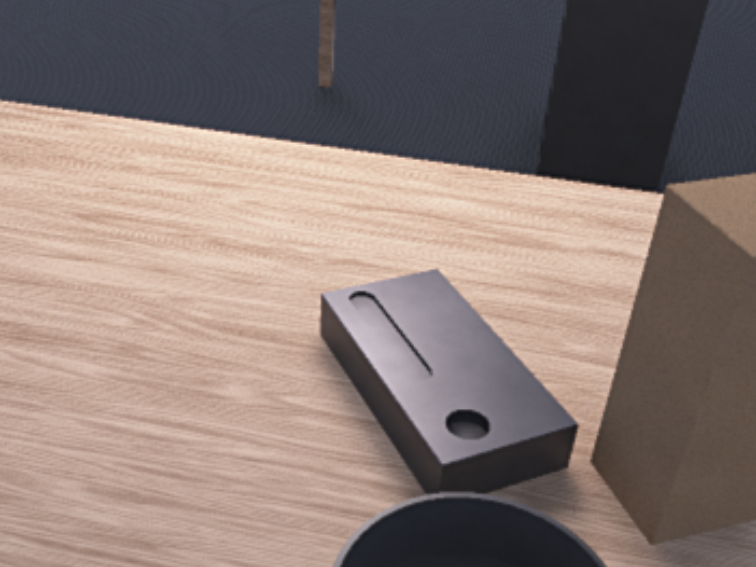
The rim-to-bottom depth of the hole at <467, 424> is 0.4 inches.
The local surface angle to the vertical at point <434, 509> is 3°.
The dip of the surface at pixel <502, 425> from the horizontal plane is 0°.
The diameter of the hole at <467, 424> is 1.1 inches.
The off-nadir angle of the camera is 56°.
